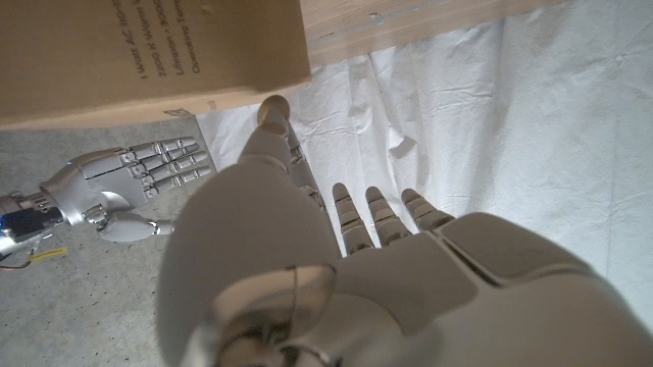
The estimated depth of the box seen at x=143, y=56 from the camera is 11.1 cm.
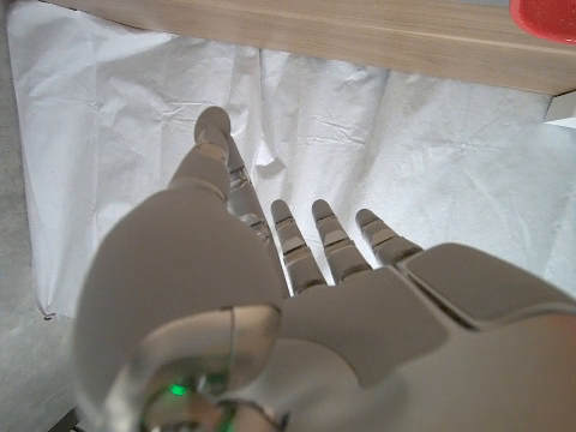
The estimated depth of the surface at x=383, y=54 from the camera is 55.1 cm.
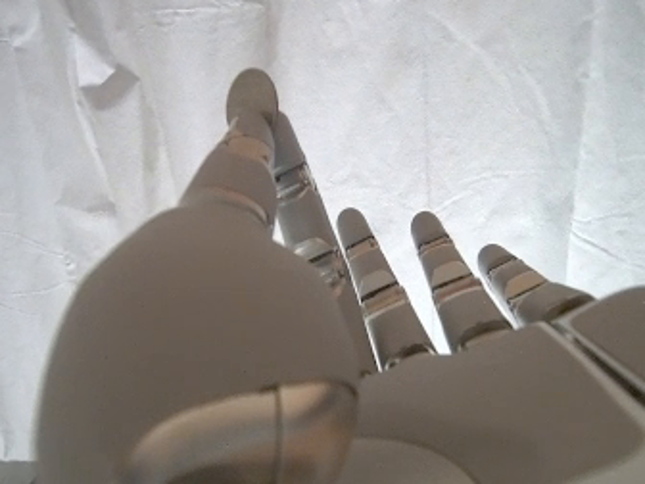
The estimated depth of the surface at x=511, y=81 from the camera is 57.8 cm.
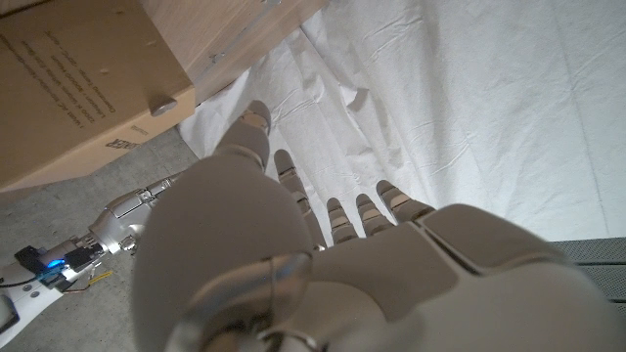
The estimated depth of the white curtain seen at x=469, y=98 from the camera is 59.1 cm.
